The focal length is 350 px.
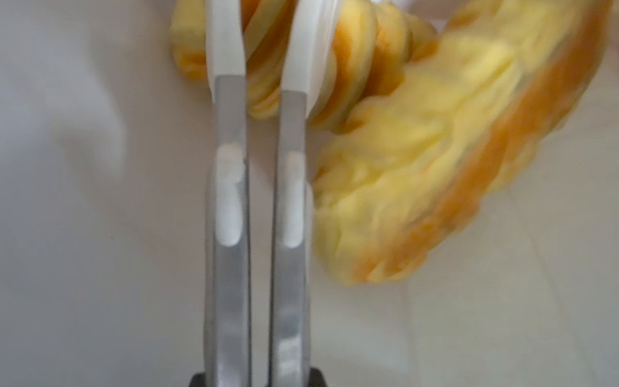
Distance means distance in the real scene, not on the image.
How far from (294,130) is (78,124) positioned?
0.09m

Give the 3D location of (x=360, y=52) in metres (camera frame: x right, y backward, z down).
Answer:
(0.018, -0.136, -0.049)

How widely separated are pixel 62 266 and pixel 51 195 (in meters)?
0.03

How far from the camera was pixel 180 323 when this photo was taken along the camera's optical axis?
5.72 inches

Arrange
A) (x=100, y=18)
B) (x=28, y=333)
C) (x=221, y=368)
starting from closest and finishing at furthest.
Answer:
(x=221, y=368) < (x=28, y=333) < (x=100, y=18)

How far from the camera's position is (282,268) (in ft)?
0.25

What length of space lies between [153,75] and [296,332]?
0.12m

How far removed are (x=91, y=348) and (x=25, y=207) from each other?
55 millimetres

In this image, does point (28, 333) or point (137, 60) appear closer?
point (28, 333)

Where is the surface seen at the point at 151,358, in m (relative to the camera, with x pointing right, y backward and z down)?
(-0.066, -0.136, 0.065)

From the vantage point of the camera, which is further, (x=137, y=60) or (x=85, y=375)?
(x=137, y=60)

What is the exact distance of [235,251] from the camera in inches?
2.90

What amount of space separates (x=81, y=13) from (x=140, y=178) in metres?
0.07

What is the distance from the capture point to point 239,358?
0.07 meters

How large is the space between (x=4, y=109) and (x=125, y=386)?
10.8cm

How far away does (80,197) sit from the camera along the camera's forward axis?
0.12m

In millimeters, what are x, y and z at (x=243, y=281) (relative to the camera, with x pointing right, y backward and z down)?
(-14, -74, 18)

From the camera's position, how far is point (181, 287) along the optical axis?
0.15 m

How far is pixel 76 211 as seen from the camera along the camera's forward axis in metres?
0.12

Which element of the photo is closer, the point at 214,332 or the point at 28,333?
the point at 214,332

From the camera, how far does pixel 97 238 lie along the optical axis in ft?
0.41

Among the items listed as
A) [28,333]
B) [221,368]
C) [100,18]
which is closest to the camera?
[221,368]

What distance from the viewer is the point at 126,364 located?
0.422 ft
